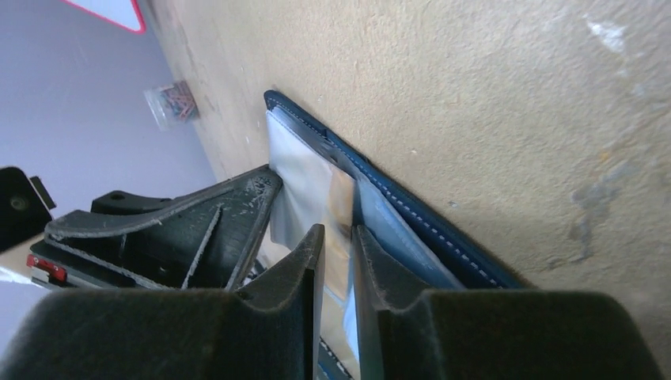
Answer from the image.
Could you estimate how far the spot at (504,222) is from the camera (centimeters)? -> Approximately 8 centimeters
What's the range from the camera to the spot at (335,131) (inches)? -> Approximately 5 inches
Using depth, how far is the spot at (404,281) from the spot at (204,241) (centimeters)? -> Approximately 13 centimeters
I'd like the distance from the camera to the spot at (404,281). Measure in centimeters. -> Approximately 8 centimeters
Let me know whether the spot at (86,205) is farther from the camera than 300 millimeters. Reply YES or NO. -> YES
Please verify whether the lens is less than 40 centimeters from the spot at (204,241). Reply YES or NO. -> YES
